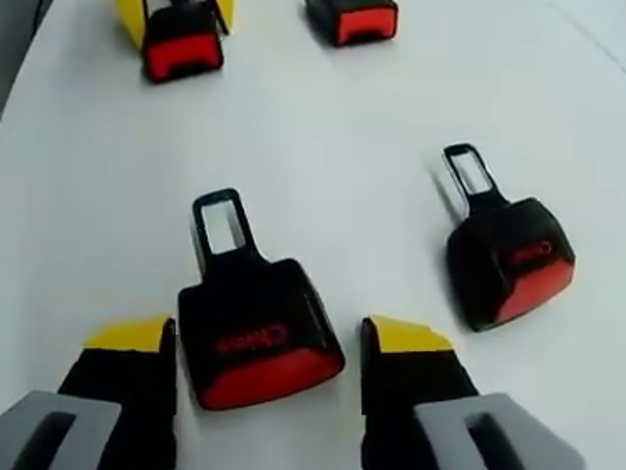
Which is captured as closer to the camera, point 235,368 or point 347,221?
point 235,368

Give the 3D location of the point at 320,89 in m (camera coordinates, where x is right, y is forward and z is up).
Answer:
(0.006, 0.204, 0.088)

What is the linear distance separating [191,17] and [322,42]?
3.74 inches

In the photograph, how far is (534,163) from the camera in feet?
0.610

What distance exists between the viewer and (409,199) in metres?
0.170

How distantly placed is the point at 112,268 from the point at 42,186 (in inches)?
3.10

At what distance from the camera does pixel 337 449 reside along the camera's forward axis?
11.9 centimetres

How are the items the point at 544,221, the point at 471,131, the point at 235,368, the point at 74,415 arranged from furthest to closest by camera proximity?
the point at 471,131 → the point at 544,221 → the point at 235,368 → the point at 74,415

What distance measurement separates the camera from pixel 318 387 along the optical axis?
0.427 feet

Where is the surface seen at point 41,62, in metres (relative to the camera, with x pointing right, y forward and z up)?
(-0.241, 0.219, 0.146)

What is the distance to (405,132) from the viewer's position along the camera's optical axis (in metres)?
0.190

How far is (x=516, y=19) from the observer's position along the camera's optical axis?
27.4cm

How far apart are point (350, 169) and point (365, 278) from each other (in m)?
0.058

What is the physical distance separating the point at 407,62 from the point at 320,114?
85mm

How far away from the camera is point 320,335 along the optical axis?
0.112 metres

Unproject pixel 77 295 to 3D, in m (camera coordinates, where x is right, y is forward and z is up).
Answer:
(-0.106, 0.137, -0.033)

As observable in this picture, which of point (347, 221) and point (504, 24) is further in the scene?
point (504, 24)

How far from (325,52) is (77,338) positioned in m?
0.230

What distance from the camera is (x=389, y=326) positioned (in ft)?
0.351

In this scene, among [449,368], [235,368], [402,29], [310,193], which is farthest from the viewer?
[402,29]

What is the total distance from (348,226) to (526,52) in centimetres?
24.6

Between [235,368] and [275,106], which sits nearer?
[235,368]

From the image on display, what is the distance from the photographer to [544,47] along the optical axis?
253 mm
